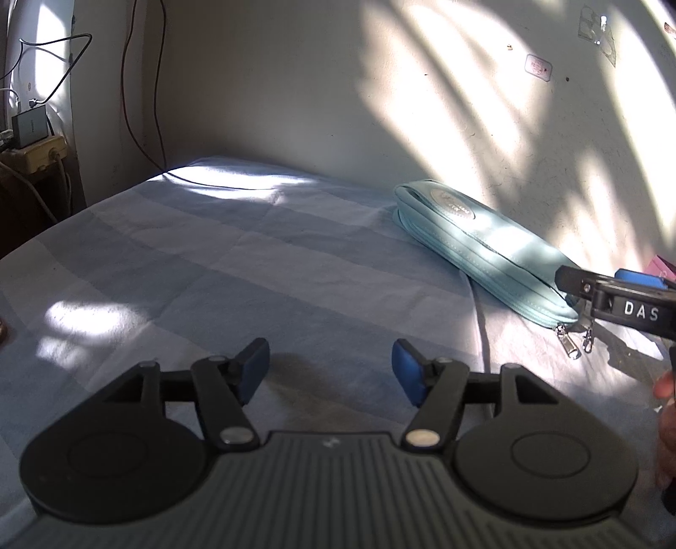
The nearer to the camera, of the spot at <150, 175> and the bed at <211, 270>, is the bed at <211, 270>.
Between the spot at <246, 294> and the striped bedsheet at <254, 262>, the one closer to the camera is the spot at <246, 294>.
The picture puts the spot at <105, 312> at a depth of 6.5 in.
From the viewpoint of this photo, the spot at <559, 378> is 6.5 in away.
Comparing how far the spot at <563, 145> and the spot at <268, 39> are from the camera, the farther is the spot at <268, 39>.
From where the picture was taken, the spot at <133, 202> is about 10.9 in away.
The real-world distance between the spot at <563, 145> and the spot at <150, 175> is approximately 24.6 in.
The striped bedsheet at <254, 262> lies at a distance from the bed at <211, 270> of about 1.3 in.
